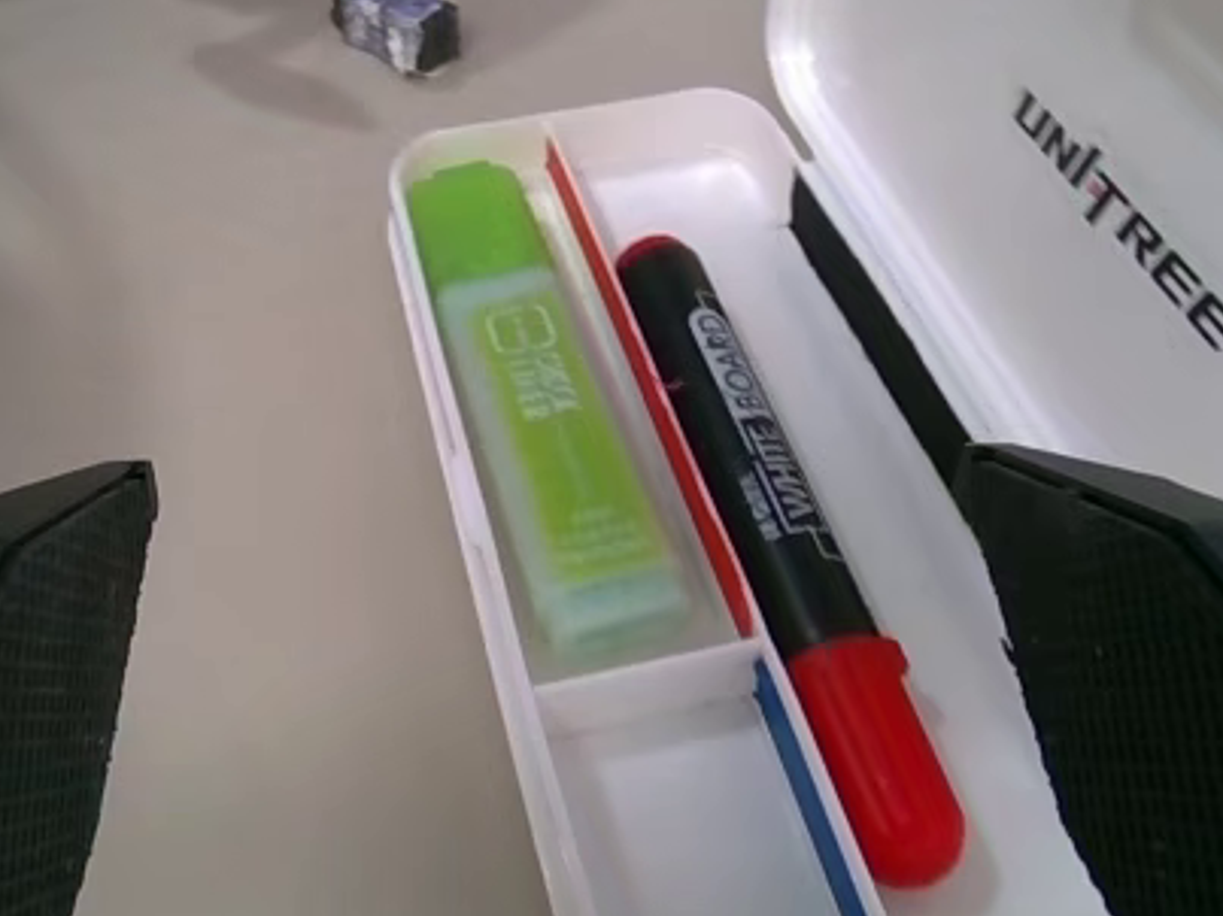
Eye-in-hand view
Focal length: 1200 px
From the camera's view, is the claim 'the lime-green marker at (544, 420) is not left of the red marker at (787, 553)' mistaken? yes
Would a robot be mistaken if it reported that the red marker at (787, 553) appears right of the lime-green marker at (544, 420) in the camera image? no
